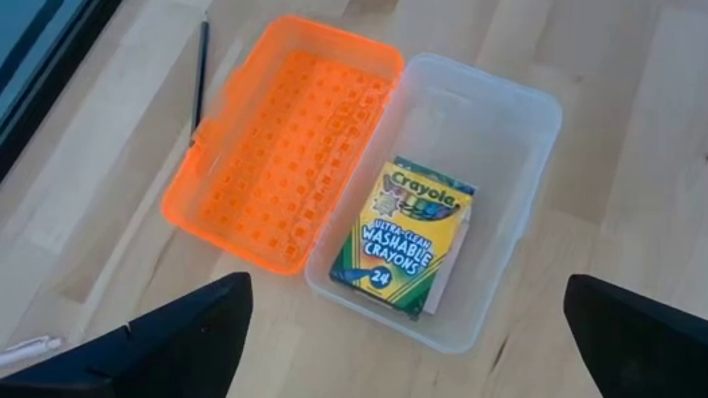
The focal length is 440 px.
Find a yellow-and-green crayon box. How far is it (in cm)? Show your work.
Position in the image: (394, 261)
Opposite edges: (377, 299), (437, 173)
Size in the image = sqrt((437 - 377)^2 + (299 - 173)^2) = 140 px
Actual size: about 10.6 cm
Depth = focal length * actual size / size in the image = 440 * 10.6 / 140 = 33.3 cm
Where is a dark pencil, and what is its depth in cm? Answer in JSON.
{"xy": [206, 26], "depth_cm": 44.7}
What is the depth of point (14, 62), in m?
0.440
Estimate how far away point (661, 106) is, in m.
0.370
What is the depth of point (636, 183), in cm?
35.2
